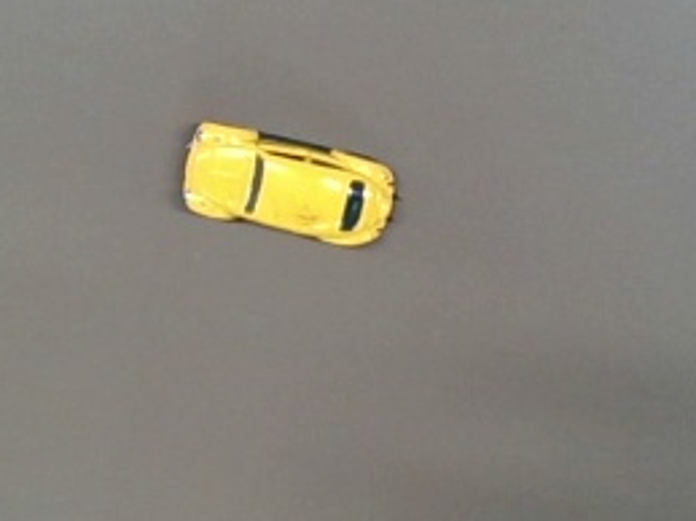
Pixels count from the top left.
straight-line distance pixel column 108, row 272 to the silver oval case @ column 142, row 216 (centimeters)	Can't see any silver oval case
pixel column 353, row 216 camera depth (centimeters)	51.7
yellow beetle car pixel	column 288, row 181
